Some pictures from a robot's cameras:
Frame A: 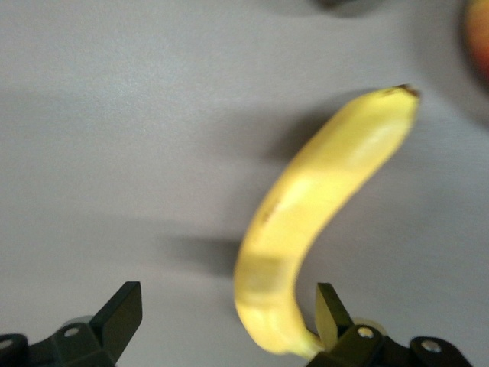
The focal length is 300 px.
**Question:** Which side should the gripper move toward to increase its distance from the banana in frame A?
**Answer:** left

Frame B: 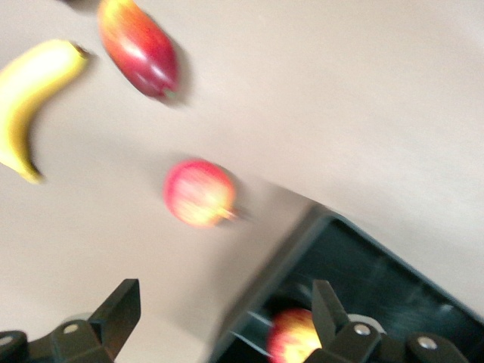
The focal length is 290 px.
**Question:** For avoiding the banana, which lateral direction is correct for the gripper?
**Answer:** right

